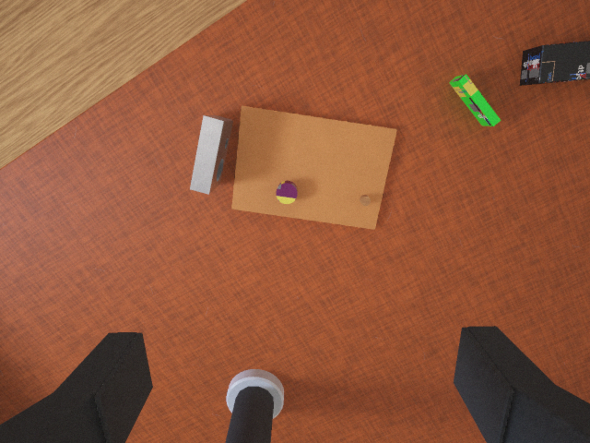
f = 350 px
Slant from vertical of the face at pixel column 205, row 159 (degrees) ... 90
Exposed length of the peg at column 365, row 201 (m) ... 0.011
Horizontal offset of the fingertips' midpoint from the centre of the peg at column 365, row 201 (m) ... 0.088
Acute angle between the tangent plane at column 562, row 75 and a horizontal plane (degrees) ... 1
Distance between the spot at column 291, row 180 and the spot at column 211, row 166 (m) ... 0.106
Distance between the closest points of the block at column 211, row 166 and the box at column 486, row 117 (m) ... 0.268
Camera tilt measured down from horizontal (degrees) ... 73
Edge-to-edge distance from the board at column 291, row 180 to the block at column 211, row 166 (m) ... 0.009
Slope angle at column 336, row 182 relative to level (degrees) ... 0
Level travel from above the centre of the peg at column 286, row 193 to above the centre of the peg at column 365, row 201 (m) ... 0.102
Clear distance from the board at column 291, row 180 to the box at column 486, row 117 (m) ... 0.080
